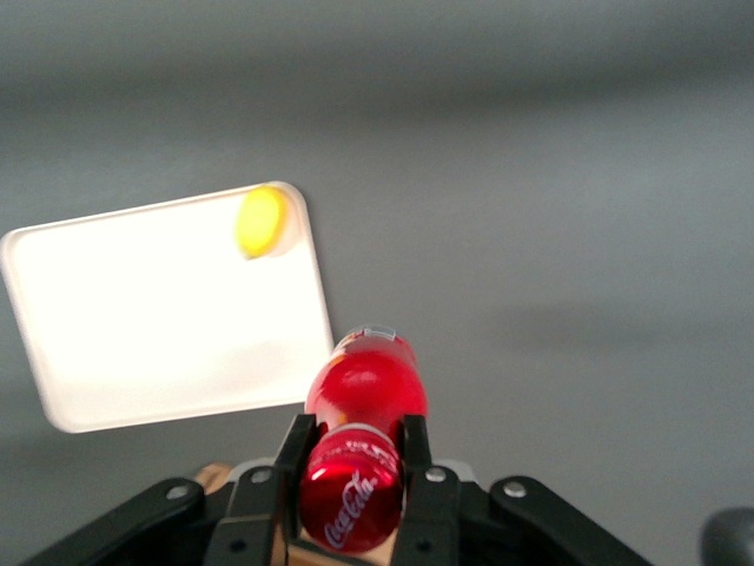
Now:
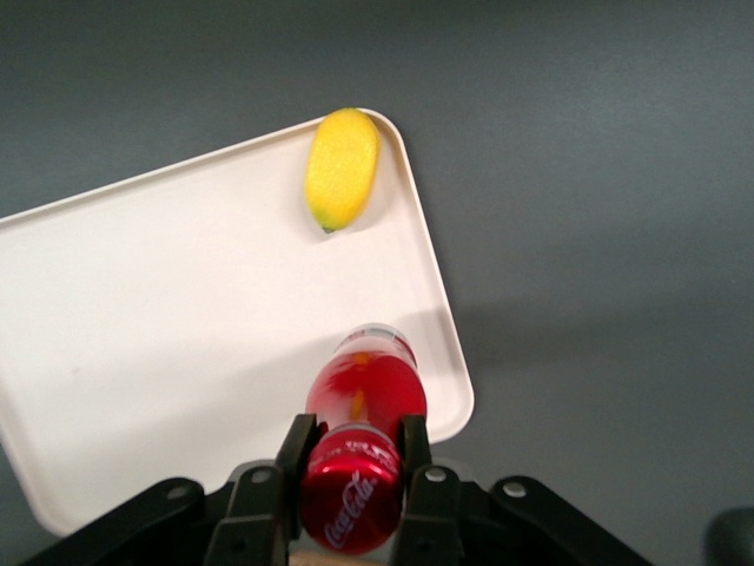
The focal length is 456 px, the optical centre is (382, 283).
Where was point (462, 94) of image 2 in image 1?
[349, 178]
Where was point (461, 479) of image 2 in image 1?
on the gripper
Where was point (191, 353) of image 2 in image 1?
[159, 323]
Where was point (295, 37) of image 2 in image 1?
[245, 129]
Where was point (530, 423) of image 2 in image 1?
hidden
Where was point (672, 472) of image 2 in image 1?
[469, 444]
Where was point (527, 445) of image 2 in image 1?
hidden
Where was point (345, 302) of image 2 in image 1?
[261, 302]
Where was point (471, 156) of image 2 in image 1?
[352, 218]
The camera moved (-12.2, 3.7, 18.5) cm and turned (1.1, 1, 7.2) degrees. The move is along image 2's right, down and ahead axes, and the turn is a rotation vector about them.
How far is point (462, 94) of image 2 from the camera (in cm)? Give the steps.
In image 1: (349, 178)
Lens distortion: small
Without the rotation = (349, 178) rotated by (-1.1, -1, -7.2) degrees = (329, 192)
Shift in x = 329 − 462 = -133 px
Pixels from centre = 329 − 382 = -53 px
Depth = (focal length × move right − pixels from centre × move ahead) ÷ shift = (456 × (-12.2) − (-53) × 18.5) ÷ (-133) = (-5563.2 − (-980.5)) ÷ (-133) = -4582.7 ÷ (-133) = 34.5 cm
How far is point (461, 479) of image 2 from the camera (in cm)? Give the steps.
In image 1: it moves with the camera, so can't triangulate
Estimated depth ≈ 10.8 cm
